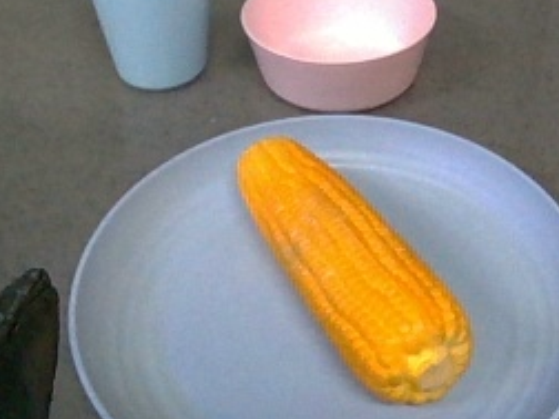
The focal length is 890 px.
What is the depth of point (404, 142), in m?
0.474
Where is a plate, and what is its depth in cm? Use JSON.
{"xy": [205, 364], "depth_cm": 37.5}
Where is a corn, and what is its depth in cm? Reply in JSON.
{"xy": [387, 313], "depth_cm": 34.1}
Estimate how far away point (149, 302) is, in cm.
39.9
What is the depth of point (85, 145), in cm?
51.5
